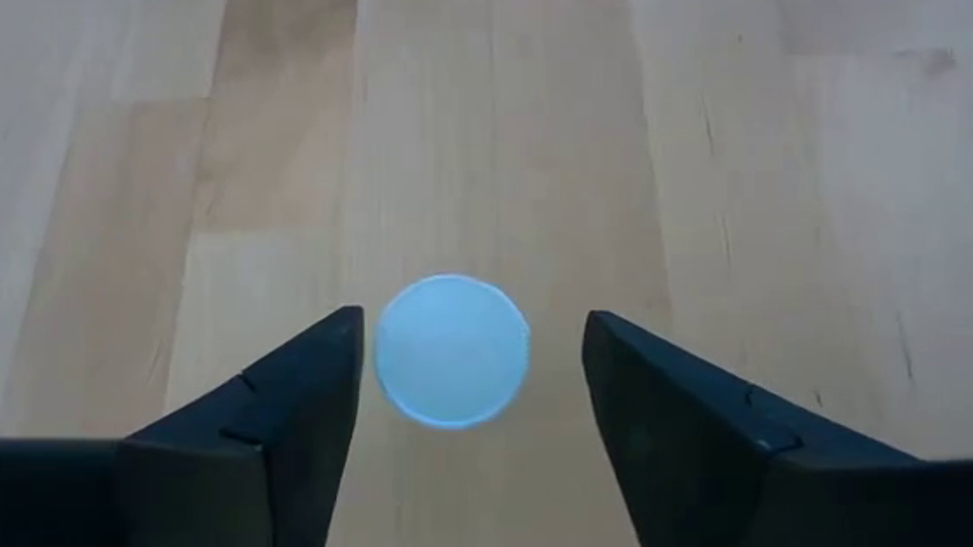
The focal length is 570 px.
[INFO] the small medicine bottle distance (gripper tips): 17 mm
